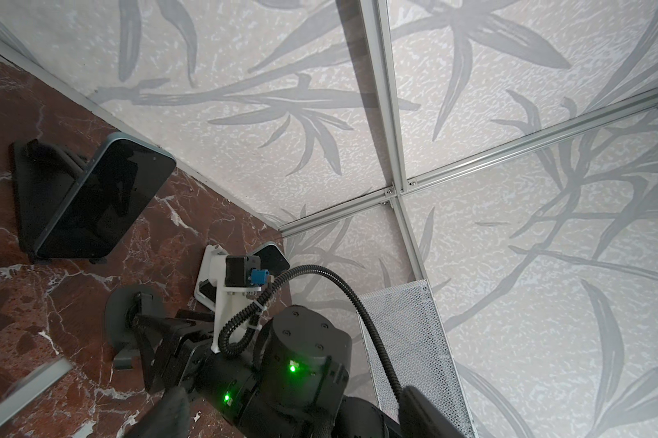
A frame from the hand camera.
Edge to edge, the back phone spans 74mm.
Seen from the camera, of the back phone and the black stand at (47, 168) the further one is the black stand.
